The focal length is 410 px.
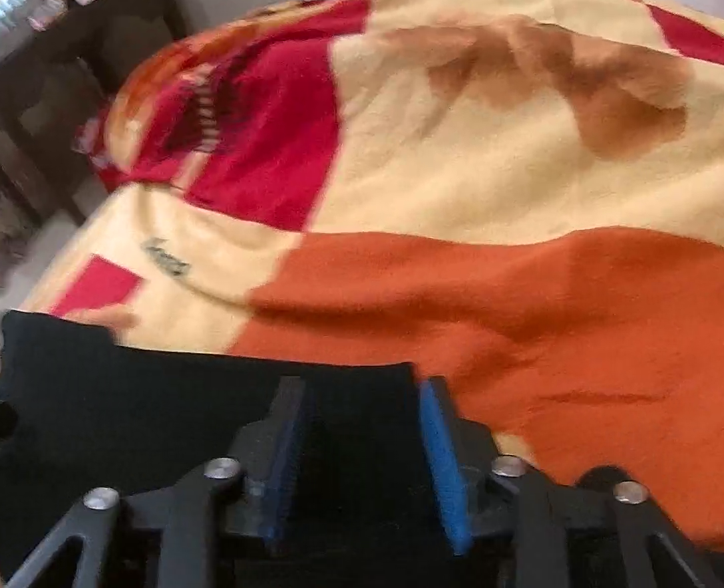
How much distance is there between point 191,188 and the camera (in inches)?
10.81

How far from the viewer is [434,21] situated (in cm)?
27.5

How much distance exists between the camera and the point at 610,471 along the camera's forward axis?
0.358ft

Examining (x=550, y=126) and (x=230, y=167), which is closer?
(x=550, y=126)

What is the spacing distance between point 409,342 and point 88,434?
14.4 centimetres

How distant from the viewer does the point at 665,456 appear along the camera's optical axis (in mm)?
106

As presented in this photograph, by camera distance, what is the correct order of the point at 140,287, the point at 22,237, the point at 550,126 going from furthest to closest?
1. the point at 22,237
2. the point at 140,287
3. the point at 550,126

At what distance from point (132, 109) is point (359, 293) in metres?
0.491

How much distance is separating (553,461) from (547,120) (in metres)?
0.155

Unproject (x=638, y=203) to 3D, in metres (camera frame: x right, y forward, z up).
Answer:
(0.124, 0.151, 0.040)

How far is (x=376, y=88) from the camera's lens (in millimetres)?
221

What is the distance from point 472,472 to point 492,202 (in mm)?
140

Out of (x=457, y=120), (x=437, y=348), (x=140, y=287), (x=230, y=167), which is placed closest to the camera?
(x=437, y=348)

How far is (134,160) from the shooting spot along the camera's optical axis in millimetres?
334

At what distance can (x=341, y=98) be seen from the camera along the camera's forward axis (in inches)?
9.24

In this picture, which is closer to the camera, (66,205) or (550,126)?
(550,126)

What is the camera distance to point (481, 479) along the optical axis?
0.252 feet

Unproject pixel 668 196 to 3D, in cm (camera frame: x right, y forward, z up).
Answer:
(13.9, 14.4, 4.3)

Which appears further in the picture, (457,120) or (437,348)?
(457,120)

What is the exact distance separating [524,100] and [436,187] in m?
0.066

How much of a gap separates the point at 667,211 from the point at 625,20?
21.8cm

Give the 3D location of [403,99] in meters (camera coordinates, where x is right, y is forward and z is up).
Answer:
(0.024, 0.214, 0.110)

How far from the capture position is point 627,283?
0.141 m
